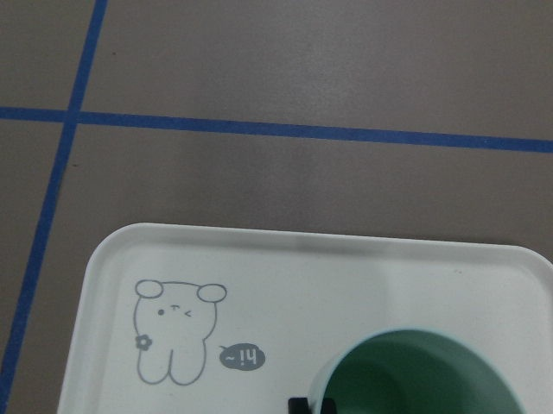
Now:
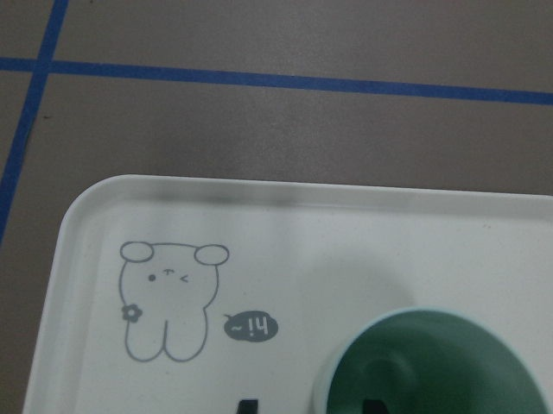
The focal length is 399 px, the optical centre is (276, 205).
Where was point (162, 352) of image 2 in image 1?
[168, 376]
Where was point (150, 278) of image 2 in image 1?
[160, 312]
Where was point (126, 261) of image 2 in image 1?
[140, 297]
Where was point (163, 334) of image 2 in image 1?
[169, 361]
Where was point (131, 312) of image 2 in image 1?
[143, 342]
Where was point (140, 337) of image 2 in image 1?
[150, 363]
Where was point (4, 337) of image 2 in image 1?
[42, 357]
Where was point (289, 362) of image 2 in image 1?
[273, 390]
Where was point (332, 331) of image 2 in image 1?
[311, 365]
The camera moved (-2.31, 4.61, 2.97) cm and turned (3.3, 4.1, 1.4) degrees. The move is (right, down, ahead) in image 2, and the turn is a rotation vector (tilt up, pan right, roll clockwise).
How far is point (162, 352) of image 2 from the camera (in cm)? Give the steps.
Match in image 1: (168, 376)
Lens distortion: small
Corrected for the turn = (168, 376) rotated by (-3.3, -4.1, -1.4) degrees = (138, 411)
Shift in y = 411 - 352 = 59 px
Pixels from centre = 411 - 205 = 206 px
Depth = (focal length * move down - pixels from centre * move ahead) / shift = (399 * 4.61 - 206 * 2.97) / 59 = (1839.39 - 611.82) / 59 = 1227.57 / 59 = 20.8 cm
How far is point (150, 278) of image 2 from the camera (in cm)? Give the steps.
Match in image 1: (160, 312)
Lens distortion: small
Corrected for the turn = (160, 312) rotated by (-3.3, -4.1, -1.4) degrees = (129, 343)
Shift in y = 343 - 278 = 65 px
Pixels from centre = 343 - 205 = 138 px
Depth = (focal length * move down - pixels from centre * move ahead) / shift = (399 * 4.61 - 138 * 2.97) / 65 = (1839.39 - 409.86) / 65 = 1429.53 / 65 = 22.0 cm
